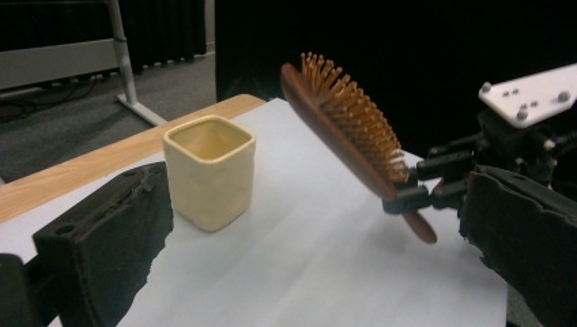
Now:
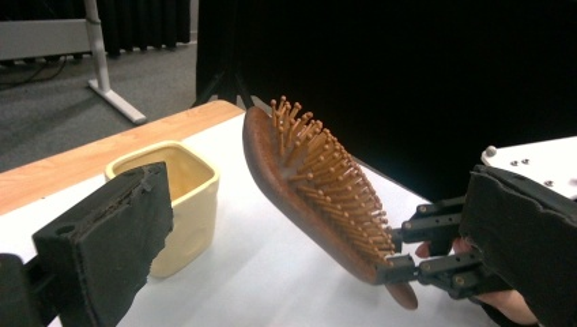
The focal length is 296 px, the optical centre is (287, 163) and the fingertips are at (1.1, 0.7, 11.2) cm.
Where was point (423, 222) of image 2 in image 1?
[435, 160]
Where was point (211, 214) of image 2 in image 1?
[250, 175]
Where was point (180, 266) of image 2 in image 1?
[226, 222]
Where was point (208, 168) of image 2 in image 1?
[245, 133]
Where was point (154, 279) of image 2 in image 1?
[204, 233]
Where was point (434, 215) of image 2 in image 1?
[444, 154]
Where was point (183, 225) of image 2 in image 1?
[228, 180]
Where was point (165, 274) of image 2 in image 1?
[213, 228]
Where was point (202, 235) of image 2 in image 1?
[243, 193]
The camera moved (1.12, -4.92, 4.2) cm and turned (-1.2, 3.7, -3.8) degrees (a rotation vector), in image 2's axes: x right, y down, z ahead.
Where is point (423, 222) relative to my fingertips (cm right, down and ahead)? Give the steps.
Same point in image 1: (435, 160)
Lens distortion: small
With the camera's turn undone = (435, 160) rotated by (1.2, -3.7, 3.8) degrees = (412, 163)
Disparity in y = 163 − 222 = -59 px
Pixels from centre = 163 − 163 = 0 px
Depth = (focal length × move down − pixels from centre × move ahead) / disparity = (296 × (-4.92) − 0 × 4.2) / (-59) = (-1456.32 − 0) / (-59) = -1456.32 / (-59) = 24.7 cm
Right of the camera ≈ 11.5 cm
Down from the camera ≈ 5.0 cm
From the fingertips = (right, down, depth) − fingertips = (11.5, 5.0, 24.7) − (1.1, 0.7, 11.2) = (10.4, 4.3, 13.5) cm
Would the fingertips close on that exact spot? no
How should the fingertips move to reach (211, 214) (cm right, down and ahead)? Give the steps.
Same point in image 1: (250, 175)
Lens distortion: small
With the camera's turn undone = (250, 175) rotated by (1.2, -3.7, 3.8) degrees = (230, 166)
Disparity in y = 166 − 214 = -48 px
Pixels from centre = 166 − 163 = 3 px
Depth = (focal length × move down − pixels from centre × move ahead) / disparity = (296 × (-4.92) − 3 × 4.2) / (-48) = (-1456.32 − 12.6) / (-48) = -1468.92 / (-48) = 30.6 cm
Right of the camera = (x − centre x) × depth / focal length = (211 − 287) × 30.6 / 296 = -7.9 cm
Down from the camera = (y − centre y) × depth / focal length = (214 − 163) × 30.6 / 296 = 5.3 cm
From the fingertips = (right, down, depth) − fingertips = (-7.9, 5.3, 30.6) − (1.1, 0.7, 11.2) = (-9.0, 4.6, 19.4) cm
Would the fingertips close on that exact spot? no
